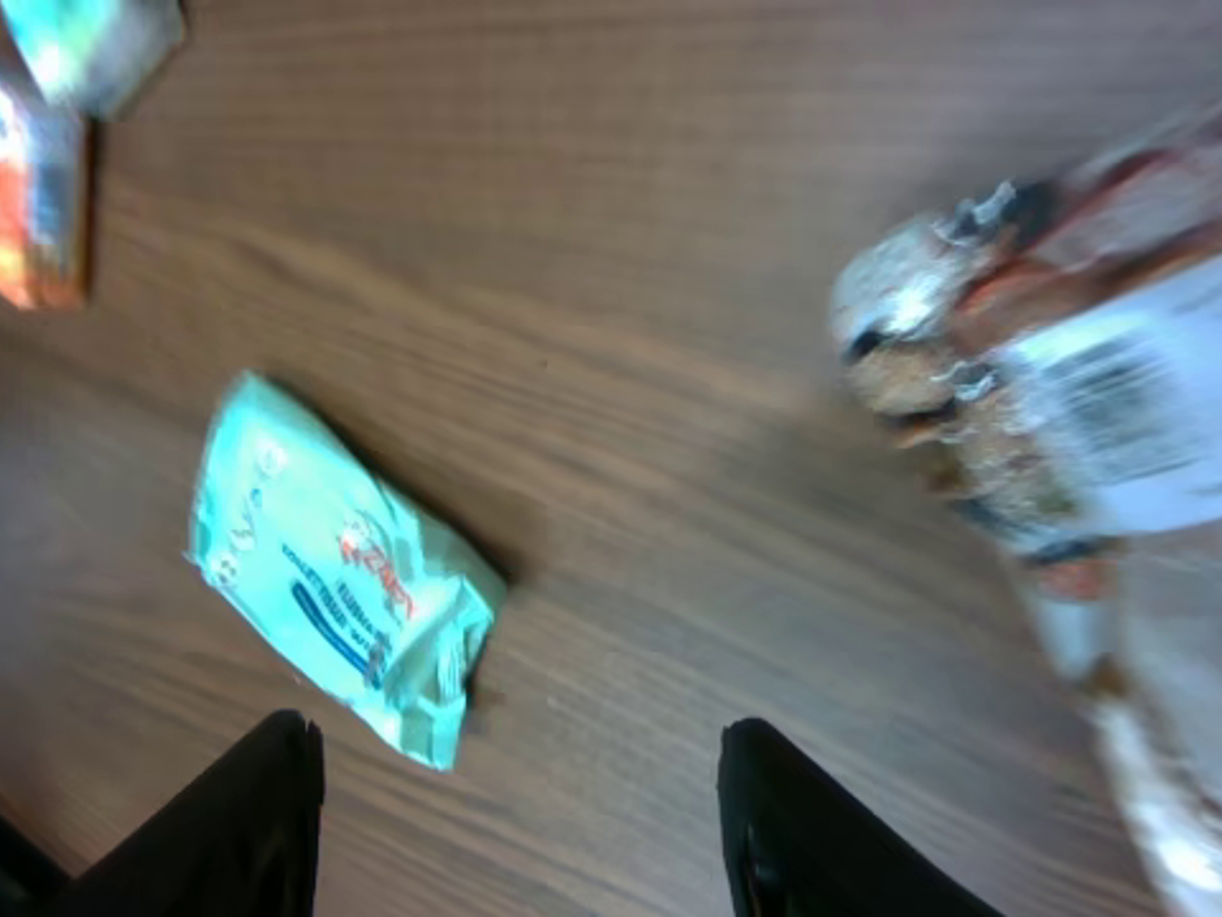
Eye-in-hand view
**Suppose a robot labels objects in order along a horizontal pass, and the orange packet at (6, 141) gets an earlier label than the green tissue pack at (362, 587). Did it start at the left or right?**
Left.

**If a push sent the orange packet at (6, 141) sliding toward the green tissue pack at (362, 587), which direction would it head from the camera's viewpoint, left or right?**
Right.

